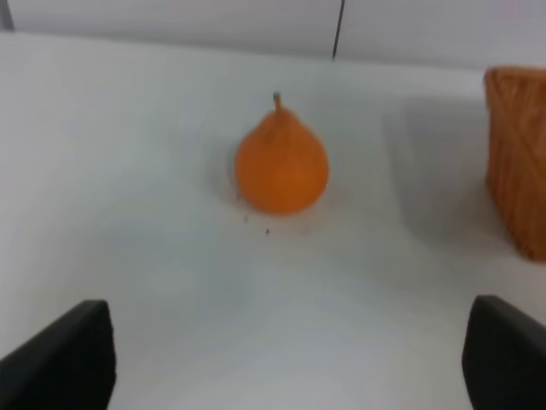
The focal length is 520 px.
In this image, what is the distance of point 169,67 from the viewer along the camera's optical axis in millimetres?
599

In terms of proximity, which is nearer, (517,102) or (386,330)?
(386,330)

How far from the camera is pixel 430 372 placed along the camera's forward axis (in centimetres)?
36.1

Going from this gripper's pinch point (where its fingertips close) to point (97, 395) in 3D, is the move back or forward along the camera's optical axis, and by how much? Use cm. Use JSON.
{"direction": "back", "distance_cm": 2.3}

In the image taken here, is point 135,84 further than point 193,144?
Yes

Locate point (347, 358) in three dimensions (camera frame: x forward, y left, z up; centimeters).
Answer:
(36.4, -4.9, -10.5)

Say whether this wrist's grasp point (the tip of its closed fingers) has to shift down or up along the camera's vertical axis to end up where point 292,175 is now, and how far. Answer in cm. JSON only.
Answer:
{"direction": "up", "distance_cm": 5.7}

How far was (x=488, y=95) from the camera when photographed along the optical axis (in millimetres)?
448

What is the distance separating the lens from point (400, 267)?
424 mm

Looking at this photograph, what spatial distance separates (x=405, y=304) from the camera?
15.74 inches

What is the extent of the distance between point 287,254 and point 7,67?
1.258 ft

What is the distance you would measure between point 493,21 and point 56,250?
555 mm

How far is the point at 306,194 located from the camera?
1.412 feet

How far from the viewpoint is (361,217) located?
461 mm

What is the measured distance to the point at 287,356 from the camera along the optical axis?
360mm

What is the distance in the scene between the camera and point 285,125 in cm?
41.1

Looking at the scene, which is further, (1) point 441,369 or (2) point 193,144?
(2) point 193,144

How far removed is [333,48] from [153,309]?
0.43 metres

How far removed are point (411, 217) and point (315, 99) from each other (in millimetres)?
191

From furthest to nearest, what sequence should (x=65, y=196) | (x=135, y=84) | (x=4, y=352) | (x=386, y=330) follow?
1. (x=135, y=84)
2. (x=65, y=196)
3. (x=386, y=330)
4. (x=4, y=352)

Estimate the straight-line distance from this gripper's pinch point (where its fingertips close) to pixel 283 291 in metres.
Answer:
0.28

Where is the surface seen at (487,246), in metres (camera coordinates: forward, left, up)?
(0.451, -0.181, -0.033)

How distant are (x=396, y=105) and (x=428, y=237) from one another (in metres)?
0.20

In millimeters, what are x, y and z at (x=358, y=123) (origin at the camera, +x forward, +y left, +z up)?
(559, -87, 92)

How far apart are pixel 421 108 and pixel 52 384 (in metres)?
0.56

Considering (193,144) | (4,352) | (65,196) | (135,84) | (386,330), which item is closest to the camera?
(4,352)

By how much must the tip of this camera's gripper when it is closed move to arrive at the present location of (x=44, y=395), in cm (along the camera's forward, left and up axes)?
(-4.0, 4.1, 0.0)
